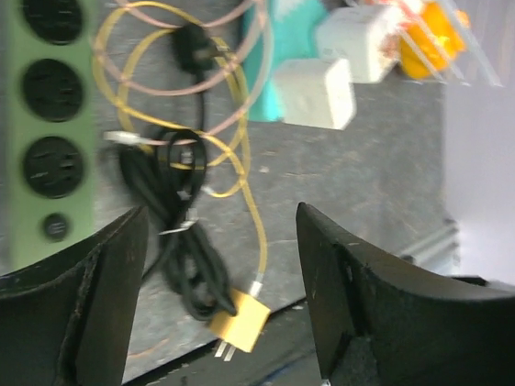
**If the yellow plug were perfectly sharp in this shot, would any blur on the green power strip come from it being in front of the focus or behind the focus?**
In front of the focus.

**With two side-by-side cameras at this spot, which would have the smaller pixel offset between views: the yellow plug or the green power strip?**
The yellow plug.

**For someone opposite the camera, to bring the green power strip closer to the yellow plug, should I say move it to your left or right?**
Left.

**In a coordinate system for this image where y increases upward, would the green power strip get a lower y value than the yellow plug?**
No.

**Turn the picture a full 360 degrees. Is the yellow plug now to the right or left of the green power strip?**
Right.

